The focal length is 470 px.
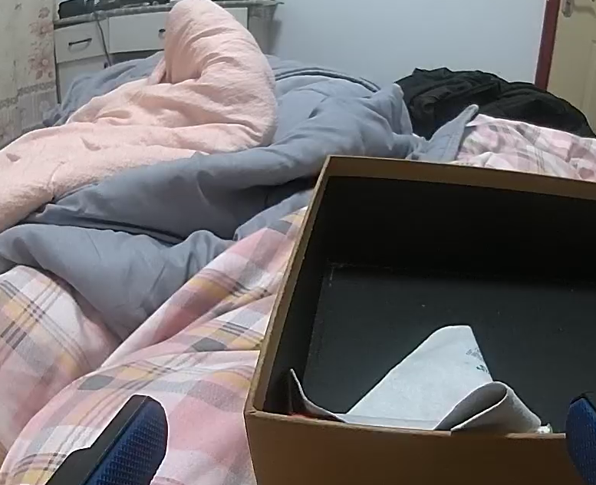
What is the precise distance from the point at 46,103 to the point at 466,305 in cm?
196.8

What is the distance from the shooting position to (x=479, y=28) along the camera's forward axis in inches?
73.25

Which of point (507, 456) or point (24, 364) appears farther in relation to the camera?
point (24, 364)

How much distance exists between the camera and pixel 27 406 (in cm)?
23.7

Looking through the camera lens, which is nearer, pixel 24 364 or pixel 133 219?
pixel 24 364

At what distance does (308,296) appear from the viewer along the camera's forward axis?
0.822 feet

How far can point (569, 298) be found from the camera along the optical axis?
0.300 meters

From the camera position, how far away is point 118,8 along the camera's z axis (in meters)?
1.644

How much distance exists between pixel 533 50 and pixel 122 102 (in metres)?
1.974

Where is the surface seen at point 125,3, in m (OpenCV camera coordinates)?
(-0.755, -0.993, 1.712)

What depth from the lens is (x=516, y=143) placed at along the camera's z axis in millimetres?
650

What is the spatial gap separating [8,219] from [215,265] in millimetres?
172

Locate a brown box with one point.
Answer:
(437, 475)

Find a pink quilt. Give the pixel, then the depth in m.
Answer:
[115,131], 0.461 m

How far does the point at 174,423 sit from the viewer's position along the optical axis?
0.187m

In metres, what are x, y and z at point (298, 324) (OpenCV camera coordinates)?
(0.000, 0.038, 0.218)

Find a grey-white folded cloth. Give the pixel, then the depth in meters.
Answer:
[437,383], 0.232 meters

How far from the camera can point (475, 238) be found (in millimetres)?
315

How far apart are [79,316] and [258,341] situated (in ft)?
0.405

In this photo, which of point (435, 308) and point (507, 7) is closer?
point (435, 308)

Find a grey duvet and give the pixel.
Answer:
[208, 192]
